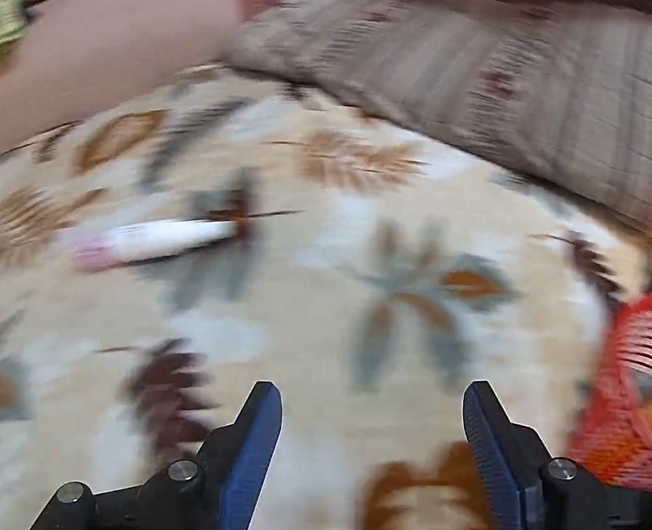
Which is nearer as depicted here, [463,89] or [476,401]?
[476,401]

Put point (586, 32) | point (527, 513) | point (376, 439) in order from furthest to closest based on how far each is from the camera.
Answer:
point (586, 32) → point (376, 439) → point (527, 513)

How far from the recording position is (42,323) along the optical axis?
25.5cm

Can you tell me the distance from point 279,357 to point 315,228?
5.18 inches

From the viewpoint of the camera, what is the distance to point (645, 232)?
1.209 ft

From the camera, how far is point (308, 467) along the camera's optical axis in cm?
20.0

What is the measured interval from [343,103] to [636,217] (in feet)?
1.342

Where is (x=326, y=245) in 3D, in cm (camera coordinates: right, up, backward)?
(0.0, 1.6, -33.2)

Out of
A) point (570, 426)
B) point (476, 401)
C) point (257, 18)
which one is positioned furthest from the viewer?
point (257, 18)

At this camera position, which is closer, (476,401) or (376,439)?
(476,401)

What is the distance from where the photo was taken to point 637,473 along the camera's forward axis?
0.204 metres

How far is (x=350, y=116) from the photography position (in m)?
0.508

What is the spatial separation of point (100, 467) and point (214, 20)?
710 mm

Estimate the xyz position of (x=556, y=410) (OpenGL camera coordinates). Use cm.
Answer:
(16.1, -10.3, -23.9)

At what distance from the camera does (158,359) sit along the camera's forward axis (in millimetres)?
247

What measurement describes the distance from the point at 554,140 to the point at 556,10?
11.31 inches

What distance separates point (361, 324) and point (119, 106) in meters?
0.529

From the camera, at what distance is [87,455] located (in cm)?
19.0

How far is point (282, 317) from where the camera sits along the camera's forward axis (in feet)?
0.910

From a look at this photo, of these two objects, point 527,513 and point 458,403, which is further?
point 458,403

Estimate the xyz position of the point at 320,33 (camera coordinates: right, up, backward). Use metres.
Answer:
(-0.018, 0.377, -0.584)

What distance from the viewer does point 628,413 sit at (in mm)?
213

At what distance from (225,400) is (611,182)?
434 millimetres
